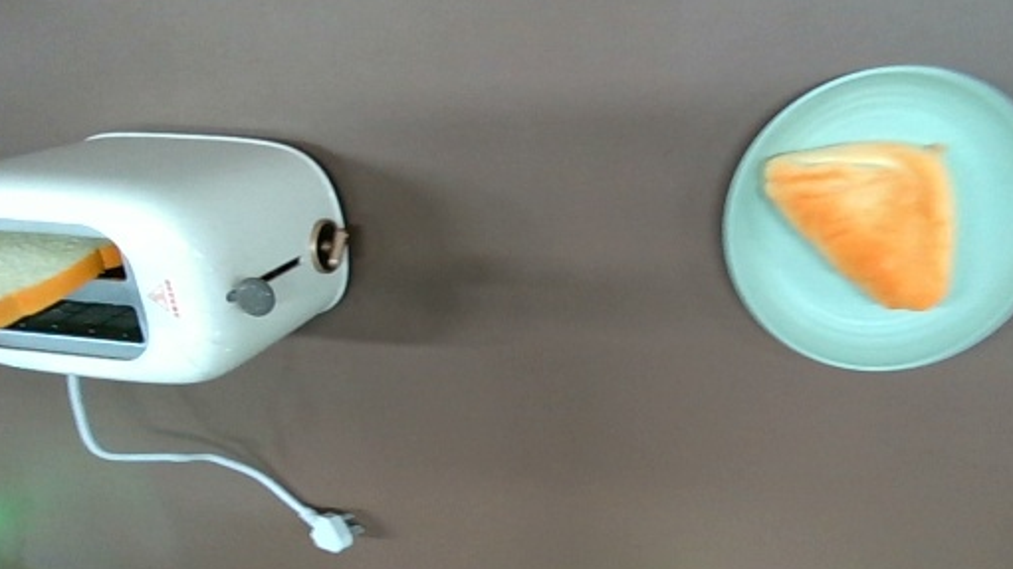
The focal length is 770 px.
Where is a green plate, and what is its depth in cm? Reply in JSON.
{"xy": [766, 288], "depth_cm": 52.9}
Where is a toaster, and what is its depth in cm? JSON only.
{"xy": [193, 250], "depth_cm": 43.9}
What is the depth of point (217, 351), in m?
0.467
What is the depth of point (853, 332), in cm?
53.1
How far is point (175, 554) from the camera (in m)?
0.793
